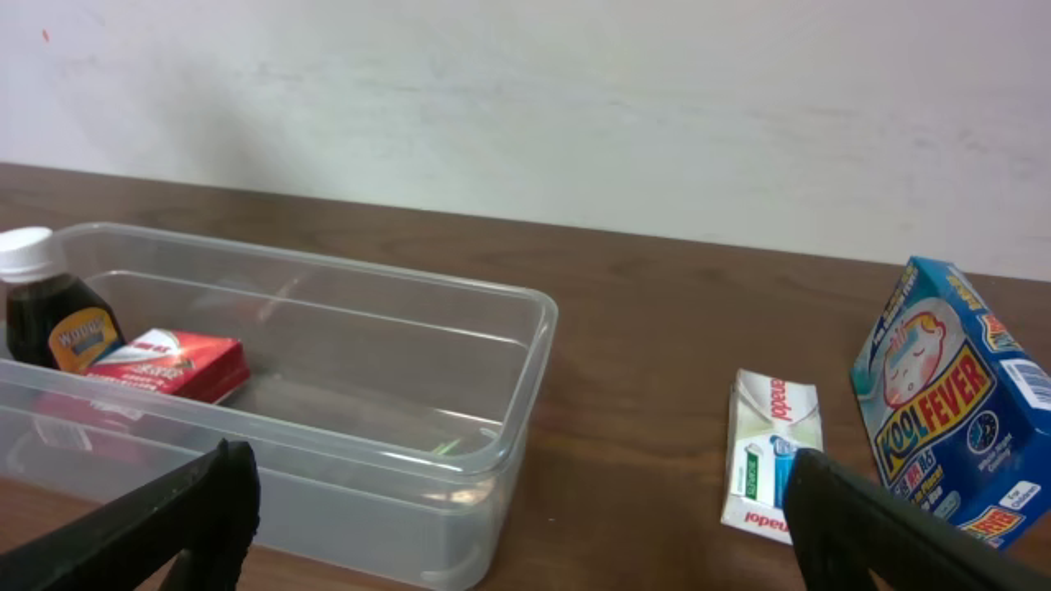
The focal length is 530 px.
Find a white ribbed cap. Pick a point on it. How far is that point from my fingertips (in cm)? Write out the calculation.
Where the fingertips would meet: at (519, 488), depth ≈ 9.5 cm
White ribbed cap: at (30, 255), depth ≈ 27.9 cm
Forward = object depth − fingertip depth = 27.9 − 9.5 = 18.4 cm
Right of the fingertips ≈ -25.9 cm
Down from the fingertips ≈ -5.5 cm
Distance = √(forward² + right² + down²) = √(18.4² + (-25.9)² + (-5.5)²) = 32.2 cm
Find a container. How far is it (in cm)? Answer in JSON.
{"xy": [378, 411], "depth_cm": 34.7}
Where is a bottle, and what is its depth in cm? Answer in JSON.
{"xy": [63, 330], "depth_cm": 29.7}
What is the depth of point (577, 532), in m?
0.278
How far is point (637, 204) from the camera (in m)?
0.597
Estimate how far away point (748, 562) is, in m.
0.268
